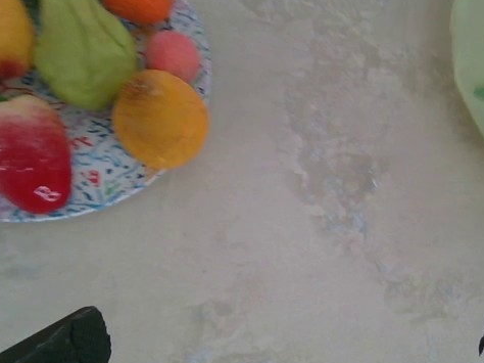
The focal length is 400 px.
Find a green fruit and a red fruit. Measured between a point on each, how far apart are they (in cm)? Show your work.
Green fruit: at (86, 52), depth ≈ 25.6 cm
Red fruit: at (18, 144), depth ≈ 23.6 cm
Gap across the image ≈ 6.9 cm
Depth gap = 25.6 - 23.6 = 2.0 cm
Distance = sqrt(gap across the image^2 + depth gap^2) = sqrt(6.9^2 + 2.0^2) = 7.2 cm
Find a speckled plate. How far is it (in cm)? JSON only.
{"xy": [106, 175], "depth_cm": 29.3}
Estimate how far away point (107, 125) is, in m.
0.304
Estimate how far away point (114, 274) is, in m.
0.284
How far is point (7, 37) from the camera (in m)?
0.251
